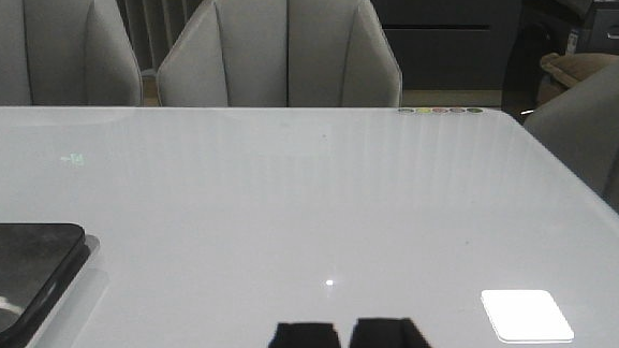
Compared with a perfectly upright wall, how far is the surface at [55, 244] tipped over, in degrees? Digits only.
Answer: 89
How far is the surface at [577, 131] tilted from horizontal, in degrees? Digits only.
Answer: 81
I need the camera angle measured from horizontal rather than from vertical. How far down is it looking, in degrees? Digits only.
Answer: 24
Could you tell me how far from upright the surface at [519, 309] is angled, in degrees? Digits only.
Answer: 89
